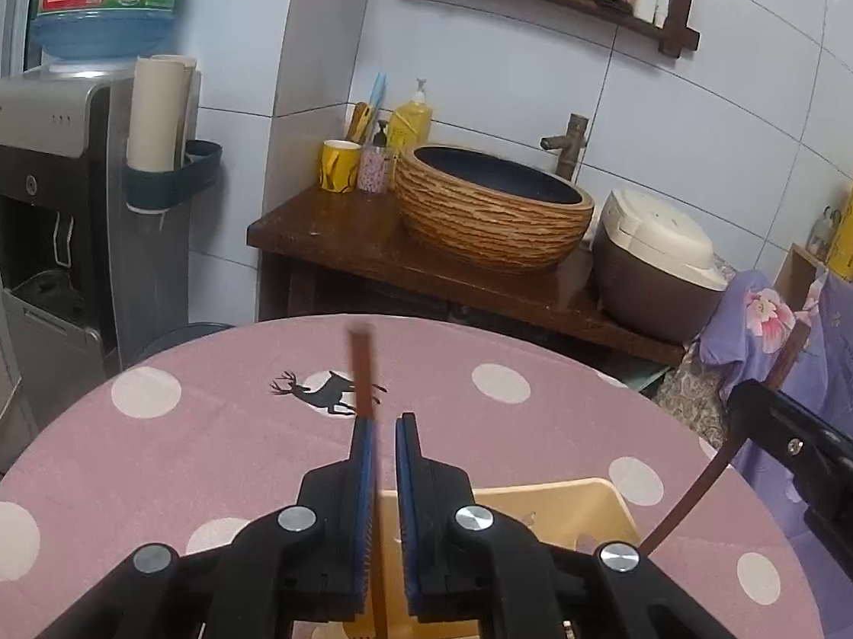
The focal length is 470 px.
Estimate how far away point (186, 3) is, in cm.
67.2
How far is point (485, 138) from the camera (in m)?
1.059
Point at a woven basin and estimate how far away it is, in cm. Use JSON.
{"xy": [496, 212], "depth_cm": 70.5}
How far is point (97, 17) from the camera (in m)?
0.500
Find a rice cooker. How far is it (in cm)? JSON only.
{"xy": [661, 284], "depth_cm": 62.9}
